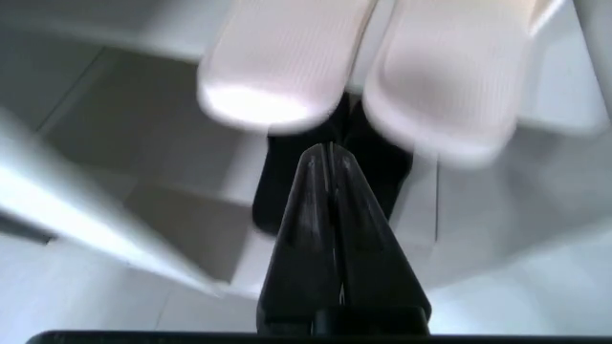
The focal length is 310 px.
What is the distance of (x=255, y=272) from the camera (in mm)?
565

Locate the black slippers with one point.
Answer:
(286, 177)
